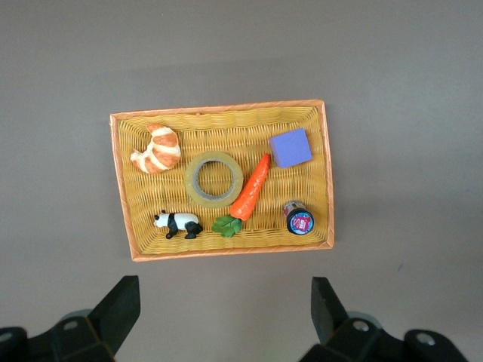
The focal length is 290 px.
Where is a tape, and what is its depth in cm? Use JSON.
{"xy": [204, 199], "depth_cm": 57.4}
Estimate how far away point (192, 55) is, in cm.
57.7
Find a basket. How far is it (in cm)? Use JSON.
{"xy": [238, 130], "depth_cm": 59.4}
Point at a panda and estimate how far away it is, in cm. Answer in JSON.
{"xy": [176, 222], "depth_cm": 58.3}
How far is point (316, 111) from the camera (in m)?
0.54
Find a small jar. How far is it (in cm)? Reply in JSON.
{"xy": [299, 218], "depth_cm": 52.8}
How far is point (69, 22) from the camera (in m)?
0.57
